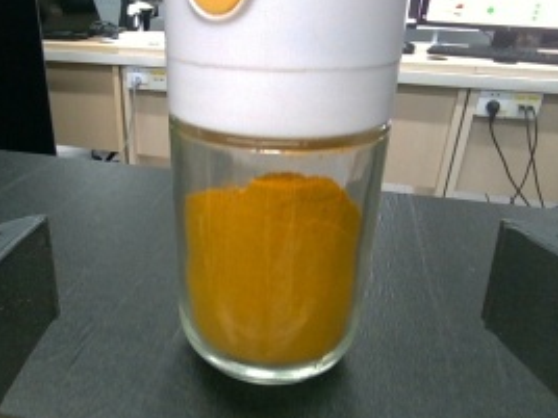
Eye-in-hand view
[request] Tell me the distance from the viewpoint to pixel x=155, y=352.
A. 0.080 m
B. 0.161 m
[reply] B
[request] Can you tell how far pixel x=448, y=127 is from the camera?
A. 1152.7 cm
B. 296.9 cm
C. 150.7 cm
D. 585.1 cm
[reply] C
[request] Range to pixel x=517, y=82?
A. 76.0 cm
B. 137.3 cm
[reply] B
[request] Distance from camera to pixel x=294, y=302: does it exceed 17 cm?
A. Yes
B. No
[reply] B
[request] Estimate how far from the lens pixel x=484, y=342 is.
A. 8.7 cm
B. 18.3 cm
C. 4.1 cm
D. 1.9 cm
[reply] B
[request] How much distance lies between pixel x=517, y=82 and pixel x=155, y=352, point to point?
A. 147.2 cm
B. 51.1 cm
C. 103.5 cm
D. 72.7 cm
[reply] A
